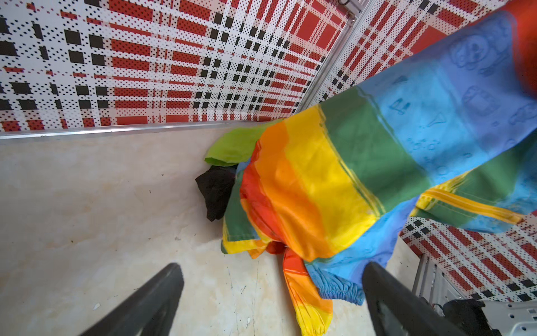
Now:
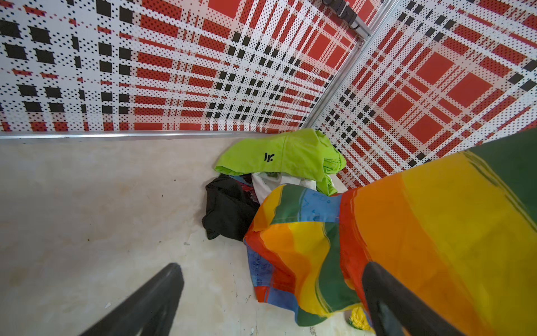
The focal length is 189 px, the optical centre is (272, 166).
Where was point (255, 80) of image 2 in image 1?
[242, 65]
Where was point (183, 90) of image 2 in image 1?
[165, 80]
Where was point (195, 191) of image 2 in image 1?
[185, 184]
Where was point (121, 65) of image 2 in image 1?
[93, 55]
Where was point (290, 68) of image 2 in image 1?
[279, 51]
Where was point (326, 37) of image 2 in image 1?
[315, 15]
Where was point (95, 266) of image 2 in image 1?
[81, 267]
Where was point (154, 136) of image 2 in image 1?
[139, 130]
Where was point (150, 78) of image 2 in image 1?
[128, 68]
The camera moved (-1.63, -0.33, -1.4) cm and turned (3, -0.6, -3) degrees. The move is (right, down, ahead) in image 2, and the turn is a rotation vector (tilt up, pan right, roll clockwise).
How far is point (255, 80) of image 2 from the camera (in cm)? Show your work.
Match in image 1: (242, 65)
Lens distortion: small, but non-square pixels can throw off triangulation
Depth ≈ 61.4 cm
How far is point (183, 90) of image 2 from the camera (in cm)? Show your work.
Match in image 1: (165, 80)
Lens distortion: small, but non-square pixels can throw off triangulation
Depth ≈ 51.0 cm
